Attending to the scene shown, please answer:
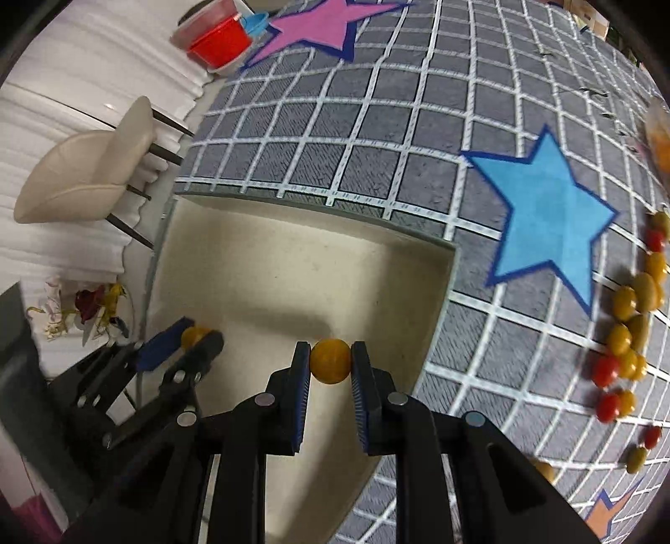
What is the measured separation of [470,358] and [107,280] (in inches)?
71.30

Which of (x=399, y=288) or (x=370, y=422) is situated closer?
(x=370, y=422)

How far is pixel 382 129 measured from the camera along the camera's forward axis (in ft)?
0.51

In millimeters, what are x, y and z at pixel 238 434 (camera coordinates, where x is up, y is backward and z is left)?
(-42, -60, 25)

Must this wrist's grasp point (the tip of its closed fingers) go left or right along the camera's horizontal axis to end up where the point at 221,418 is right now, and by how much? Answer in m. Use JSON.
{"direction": "left", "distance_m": 0.037}

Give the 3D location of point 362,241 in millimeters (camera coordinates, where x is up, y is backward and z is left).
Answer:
(27, -154, -20)

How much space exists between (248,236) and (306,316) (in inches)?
2.99

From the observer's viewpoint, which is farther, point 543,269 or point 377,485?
point 377,485

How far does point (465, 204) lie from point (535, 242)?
0.05 meters

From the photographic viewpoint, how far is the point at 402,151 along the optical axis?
0.494 feet

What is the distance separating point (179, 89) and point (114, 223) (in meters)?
0.91

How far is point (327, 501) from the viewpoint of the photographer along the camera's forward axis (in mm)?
145

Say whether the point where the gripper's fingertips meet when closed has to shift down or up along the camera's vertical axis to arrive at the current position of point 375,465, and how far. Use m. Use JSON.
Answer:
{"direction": "down", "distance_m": 0.062}

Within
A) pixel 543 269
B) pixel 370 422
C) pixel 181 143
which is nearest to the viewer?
pixel 370 422

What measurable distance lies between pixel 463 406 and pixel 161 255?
0.25 m

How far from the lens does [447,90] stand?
0.14 meters

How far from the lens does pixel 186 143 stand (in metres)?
1.07

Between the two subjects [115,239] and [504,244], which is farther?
[115,239]

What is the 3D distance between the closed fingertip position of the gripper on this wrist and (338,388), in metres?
0.04

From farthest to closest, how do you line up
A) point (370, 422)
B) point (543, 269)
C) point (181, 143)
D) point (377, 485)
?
point (181, 143) → point (377, 485) → point (543, 269) → point (370, 422)

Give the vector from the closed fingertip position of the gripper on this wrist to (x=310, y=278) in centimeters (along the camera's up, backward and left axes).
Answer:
(4.1, -3.4, 1.3)

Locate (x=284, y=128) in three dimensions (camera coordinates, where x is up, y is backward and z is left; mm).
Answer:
(132, -186, 38)

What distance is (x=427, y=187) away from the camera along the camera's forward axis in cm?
14.4

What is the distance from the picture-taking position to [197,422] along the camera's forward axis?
6.4 cm

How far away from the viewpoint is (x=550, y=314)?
112 millimetres

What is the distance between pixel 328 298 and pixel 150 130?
0.86m

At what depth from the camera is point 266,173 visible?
18.6 cm
